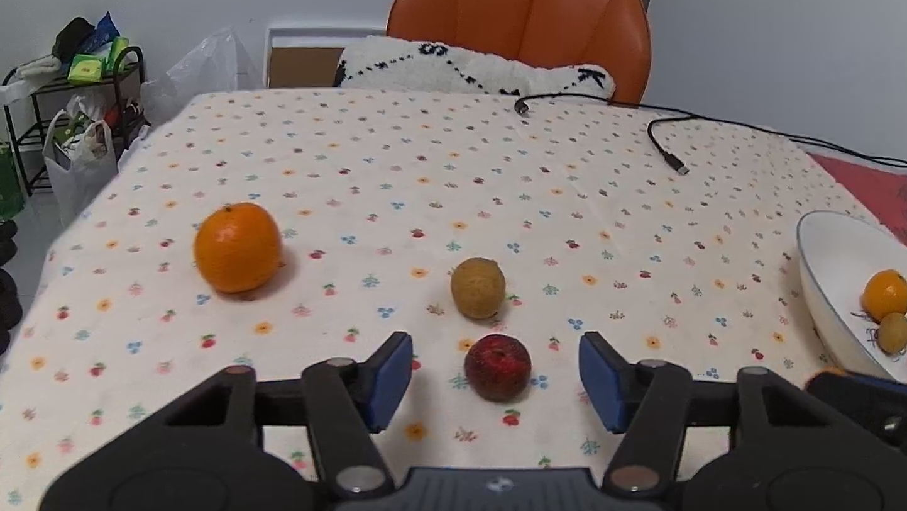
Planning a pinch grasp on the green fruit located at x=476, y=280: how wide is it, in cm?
2.4 cm
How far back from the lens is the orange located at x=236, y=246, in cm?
17.8 cm
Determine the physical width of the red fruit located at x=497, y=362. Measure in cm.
2.5 cm
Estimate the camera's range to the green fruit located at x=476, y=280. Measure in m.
0.201 m
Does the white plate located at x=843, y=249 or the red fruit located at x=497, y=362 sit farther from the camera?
The white plate
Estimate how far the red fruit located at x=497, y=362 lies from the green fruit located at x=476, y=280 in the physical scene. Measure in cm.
4.3 cm
